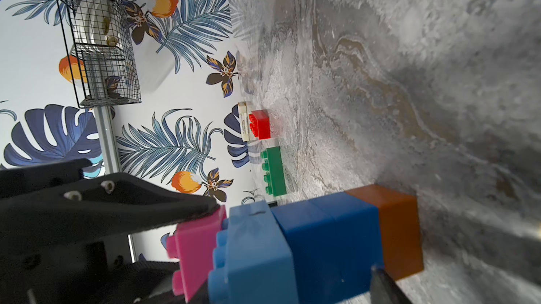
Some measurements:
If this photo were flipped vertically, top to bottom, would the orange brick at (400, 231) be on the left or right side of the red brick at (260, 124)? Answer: right
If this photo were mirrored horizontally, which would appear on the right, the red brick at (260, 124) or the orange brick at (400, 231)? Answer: the red brick
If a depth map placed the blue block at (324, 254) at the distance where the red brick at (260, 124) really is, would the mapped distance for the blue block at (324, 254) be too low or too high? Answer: too high
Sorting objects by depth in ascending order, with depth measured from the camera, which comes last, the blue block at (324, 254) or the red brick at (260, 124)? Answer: the red brick
